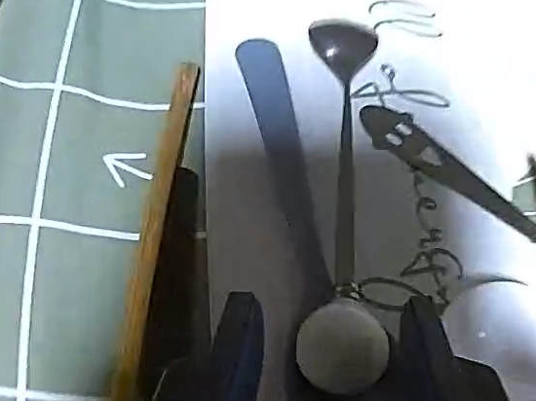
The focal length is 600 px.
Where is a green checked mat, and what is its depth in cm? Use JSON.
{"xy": [33, 120], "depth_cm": 16.6}
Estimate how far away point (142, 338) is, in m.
0.144
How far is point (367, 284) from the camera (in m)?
0.162
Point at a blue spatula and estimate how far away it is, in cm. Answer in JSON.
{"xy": [276, 137], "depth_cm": 18.7}
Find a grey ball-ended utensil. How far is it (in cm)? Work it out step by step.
Pixel: (342, 349)
Edges: (308, 315), (375, 382)
Size in pixels = √((375 - 308)² + (382 - 315)²) = 95 px
Real size ≈ 2.4 cm
Depth = focal length · real size / size in pixels = 600 · 2.4 / 95 = 15.2 cm
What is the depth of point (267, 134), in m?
0.187
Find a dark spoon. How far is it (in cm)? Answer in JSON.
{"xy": [345, 51], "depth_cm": 21.1}
